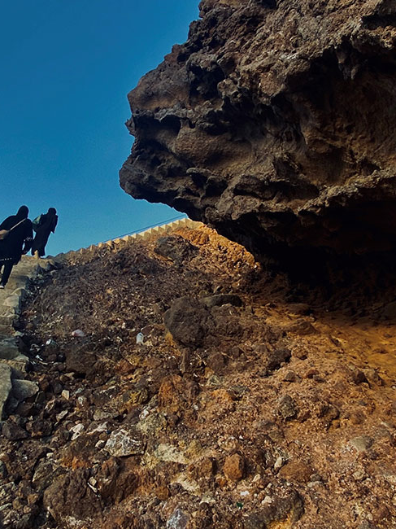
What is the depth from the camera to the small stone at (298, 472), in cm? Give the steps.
Edges: (281, 467), (311, 475)
Physical size across the line of sight ≈ 20.0 cm
Apparent size = √((311 - 281)² + (475 - 467)²) = 31 px
Focal length ≈ 460 px
Distance = focal length · physical size / apparent size = 460 · 20.0 / 31 = 296.8 cm
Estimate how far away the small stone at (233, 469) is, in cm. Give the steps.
Edges: (233, 453), (233, 481)
Physical size across the line of sight ≈ 18.6 cm
Apparent size = 481 - 453 = 28 px
Distance = focal length · physical size / apparent size = 460 · 18.6 / 28 = 305.6 cm
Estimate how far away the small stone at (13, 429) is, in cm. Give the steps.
Edges: (1, 424), (27, 437)
Physical size across the line of sight ≈ 24.1 cm
Apparent size = √((27 - 1)² + (437 - 424)²) = 29 px
Distance = focal length · physical size / apparent size = 460 · 24.1 / 29 = 382.3 cm
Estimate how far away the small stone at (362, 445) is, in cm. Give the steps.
Edges: (348, 443), (373, 443)
Physical size across the line of sight ≈ 16.5 cm
Apparent size = 373 - 348 = 25 px
Distance = focal length · physical size / apparent size = 460 · 16.5 / 25 = 303.6 cm
